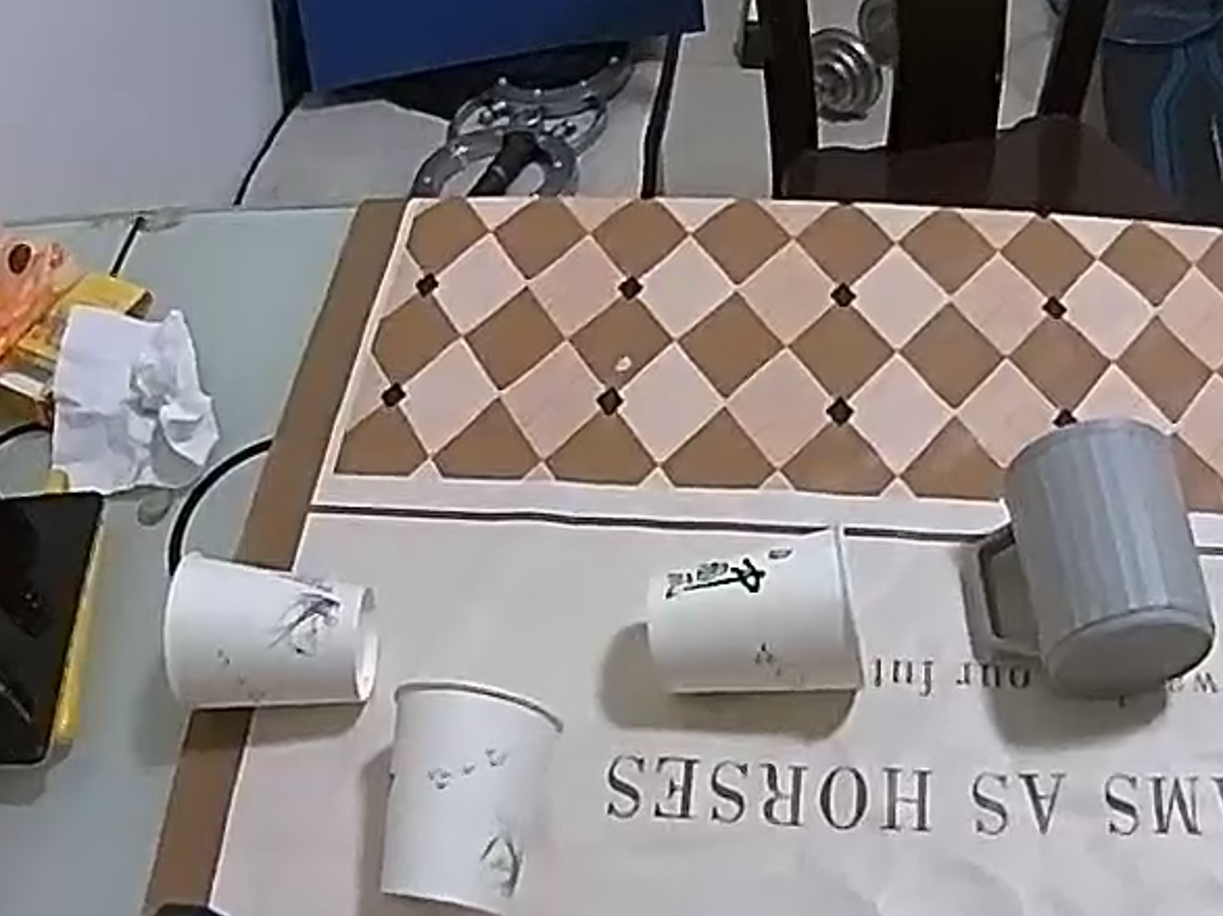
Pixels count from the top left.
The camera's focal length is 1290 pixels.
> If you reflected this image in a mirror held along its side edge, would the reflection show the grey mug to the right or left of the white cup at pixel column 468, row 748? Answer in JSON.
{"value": "left"}
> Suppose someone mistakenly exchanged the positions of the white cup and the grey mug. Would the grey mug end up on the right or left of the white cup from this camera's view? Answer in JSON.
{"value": "left"}
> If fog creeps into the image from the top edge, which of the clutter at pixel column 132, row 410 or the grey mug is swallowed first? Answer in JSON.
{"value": "the clutter"}
